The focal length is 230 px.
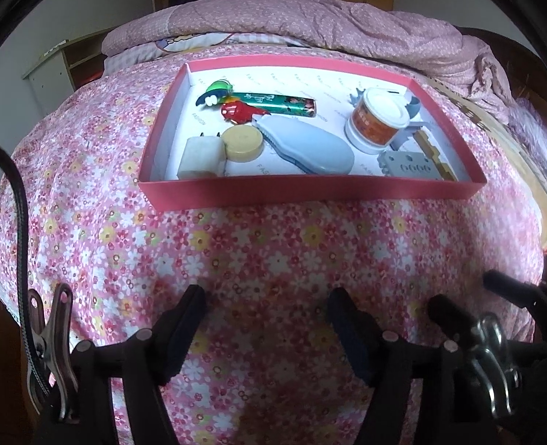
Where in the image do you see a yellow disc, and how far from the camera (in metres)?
(244, 142), 0.152 metres

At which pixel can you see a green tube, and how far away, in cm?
[275, 102], 18.0 cm

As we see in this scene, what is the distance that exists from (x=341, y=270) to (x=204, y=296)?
0.264 feet

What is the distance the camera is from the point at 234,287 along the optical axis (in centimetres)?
11.9

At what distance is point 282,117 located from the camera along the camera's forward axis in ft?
0.535

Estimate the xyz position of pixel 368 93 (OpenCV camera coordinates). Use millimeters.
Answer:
(75, -101, 145)

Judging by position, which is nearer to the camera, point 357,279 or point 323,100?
point 357,279

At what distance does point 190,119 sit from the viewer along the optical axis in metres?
0.181

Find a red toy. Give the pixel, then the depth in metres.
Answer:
[238, 113], 0.166 metres

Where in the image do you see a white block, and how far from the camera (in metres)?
(201,157), 0.127 metres

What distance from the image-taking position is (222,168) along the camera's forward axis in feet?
0.467

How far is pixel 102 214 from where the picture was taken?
13.3 cm

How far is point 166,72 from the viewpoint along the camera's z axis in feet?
0.954

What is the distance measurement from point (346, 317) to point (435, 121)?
0.255 metres

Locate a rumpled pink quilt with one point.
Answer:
[330,20]

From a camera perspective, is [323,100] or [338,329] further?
[323,100]

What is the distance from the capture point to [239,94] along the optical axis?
183 millimetres

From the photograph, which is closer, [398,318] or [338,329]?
[338,329]

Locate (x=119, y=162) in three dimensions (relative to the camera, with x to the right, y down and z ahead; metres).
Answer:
(-0.132, -0.053, 0.157)

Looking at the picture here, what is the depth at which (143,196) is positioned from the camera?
143 mm

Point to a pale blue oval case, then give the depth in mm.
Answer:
(311, 153), 149 mm

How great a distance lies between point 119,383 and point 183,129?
0.651 ft

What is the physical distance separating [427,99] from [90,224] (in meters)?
0.372
